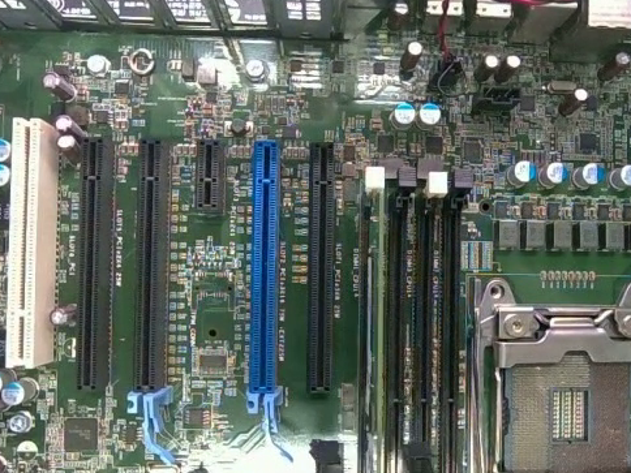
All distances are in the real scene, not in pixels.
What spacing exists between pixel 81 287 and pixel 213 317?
0.05 metres

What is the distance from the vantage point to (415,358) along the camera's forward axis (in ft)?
0.62

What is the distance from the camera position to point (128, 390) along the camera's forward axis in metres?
0.19

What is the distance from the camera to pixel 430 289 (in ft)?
0.62

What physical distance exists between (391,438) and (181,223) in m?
0.11

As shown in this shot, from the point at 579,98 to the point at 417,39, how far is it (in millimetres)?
64

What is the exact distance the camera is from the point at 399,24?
0.20m

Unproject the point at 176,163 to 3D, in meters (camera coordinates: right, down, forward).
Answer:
(-0.051, -0.027, 0.196)

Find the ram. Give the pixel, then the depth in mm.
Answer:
(378, 339), 174 mm

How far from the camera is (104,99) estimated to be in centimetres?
19.9

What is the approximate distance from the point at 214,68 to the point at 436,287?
0.12 metres

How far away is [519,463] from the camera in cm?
18.3

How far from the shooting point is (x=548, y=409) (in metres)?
0.18

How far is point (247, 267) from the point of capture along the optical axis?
0.634ft

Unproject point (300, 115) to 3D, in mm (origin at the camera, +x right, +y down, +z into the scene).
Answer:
(-5, -46, 198)

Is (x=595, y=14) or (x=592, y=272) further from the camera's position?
(x=592, y=272)

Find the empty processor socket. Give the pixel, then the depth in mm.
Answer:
[570,412], 185 mm

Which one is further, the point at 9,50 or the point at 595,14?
the point at 9,50

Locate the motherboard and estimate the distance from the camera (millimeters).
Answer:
[218,339], 191 millimeters

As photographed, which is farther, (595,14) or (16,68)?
(16,68)
